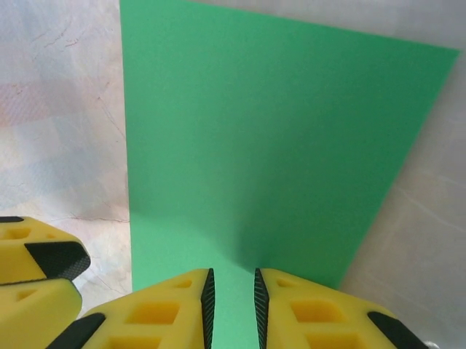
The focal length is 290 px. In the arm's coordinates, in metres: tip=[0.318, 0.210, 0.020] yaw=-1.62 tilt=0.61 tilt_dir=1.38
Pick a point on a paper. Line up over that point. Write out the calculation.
Paper: pixel (276, 138)
Going straight down, the gripper lands at: (251, 264)
Error right in the image ≈ 0.009 m
Error up in the image ≈ 0.047 m
Image right, in the arm's axes = (cos(yaw), sin(yaw)) = (cos(-1.62), sin(-1.62)) = (-0.049, -0.999)
Image up, in the arm's axes = (-sin(yaw), cos(yaw)) = (0.999, -0.049)
Move = error right × image right + error up × image up = 0.009 × (-0.049, -0.999) + 0.047 × (0.999, -0.049) = (0.047, -0.011) m
New position = tip + move = (0.318, 0.210) + (0.047, -0.011) = (0.365, 0.199) m
Length of the move = √(0.047² + (-0.011)²) = 0.048 m
Lined up already (within 0.02 m)? 0.048 ≥ 0.02, so no
